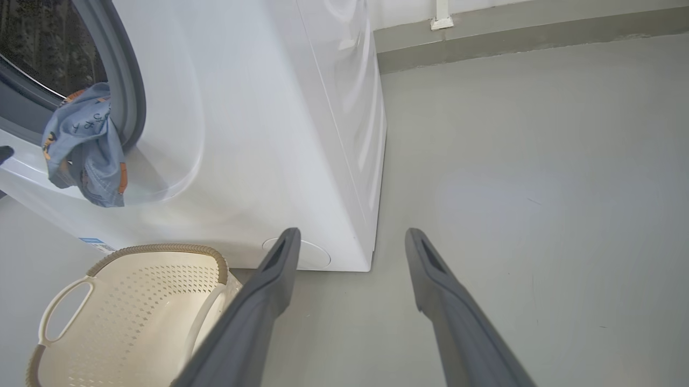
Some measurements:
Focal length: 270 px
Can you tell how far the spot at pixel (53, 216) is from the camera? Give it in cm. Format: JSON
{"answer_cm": 43.4}
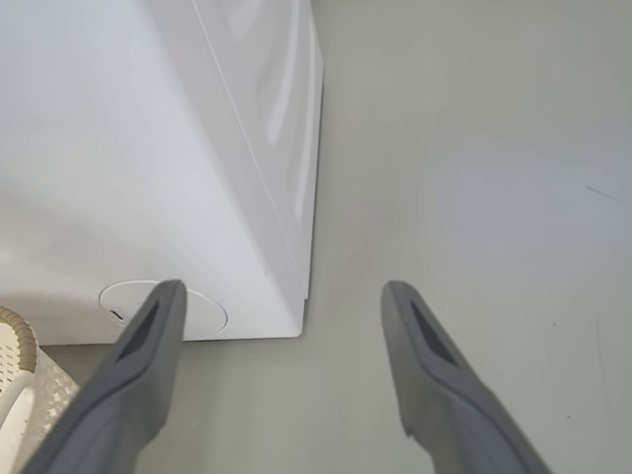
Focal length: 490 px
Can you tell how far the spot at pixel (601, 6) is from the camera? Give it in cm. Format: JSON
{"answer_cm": 64.2}
